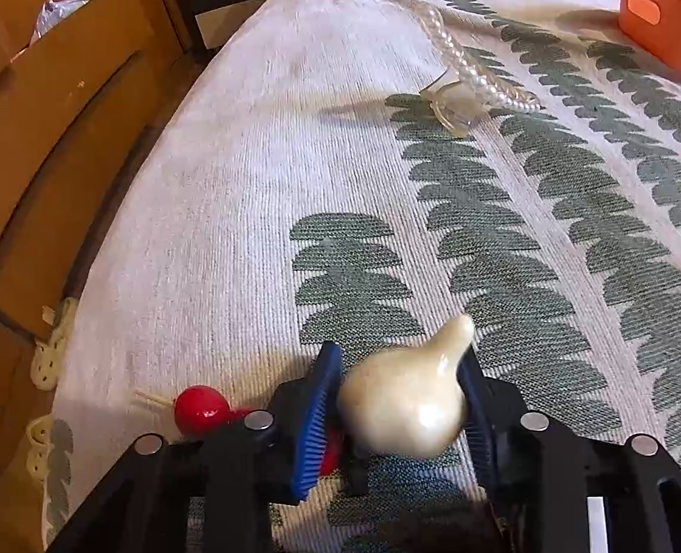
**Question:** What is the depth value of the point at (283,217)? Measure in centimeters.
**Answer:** 17.4

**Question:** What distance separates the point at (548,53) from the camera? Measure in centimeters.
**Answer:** 23.3

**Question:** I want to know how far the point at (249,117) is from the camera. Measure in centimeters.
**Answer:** 22.9

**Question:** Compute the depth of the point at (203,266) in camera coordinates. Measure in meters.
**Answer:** 0.167

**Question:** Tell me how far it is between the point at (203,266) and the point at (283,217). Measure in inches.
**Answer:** 1.7

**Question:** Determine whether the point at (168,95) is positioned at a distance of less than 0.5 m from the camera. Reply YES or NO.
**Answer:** NO.

